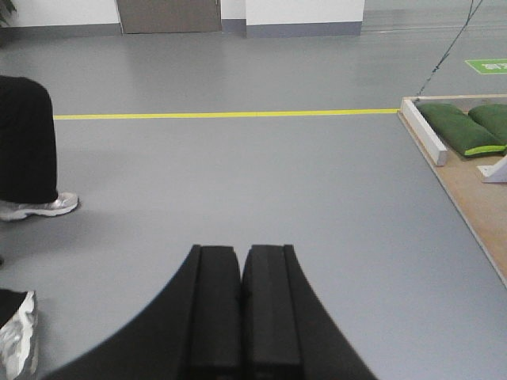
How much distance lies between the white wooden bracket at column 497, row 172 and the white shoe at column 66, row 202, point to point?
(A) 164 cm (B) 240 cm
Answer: A
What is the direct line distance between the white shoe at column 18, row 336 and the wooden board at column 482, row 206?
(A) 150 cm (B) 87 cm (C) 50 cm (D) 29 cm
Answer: A
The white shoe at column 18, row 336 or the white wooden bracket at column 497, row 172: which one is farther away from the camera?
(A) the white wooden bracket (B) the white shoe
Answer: A
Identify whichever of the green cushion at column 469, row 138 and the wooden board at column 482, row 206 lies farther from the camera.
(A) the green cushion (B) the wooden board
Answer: A
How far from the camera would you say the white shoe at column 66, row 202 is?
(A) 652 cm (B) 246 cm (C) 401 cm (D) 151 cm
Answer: D
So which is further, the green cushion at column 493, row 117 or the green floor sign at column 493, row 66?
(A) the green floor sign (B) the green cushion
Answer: A
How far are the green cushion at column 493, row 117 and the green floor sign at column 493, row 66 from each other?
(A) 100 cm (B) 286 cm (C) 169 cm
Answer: A
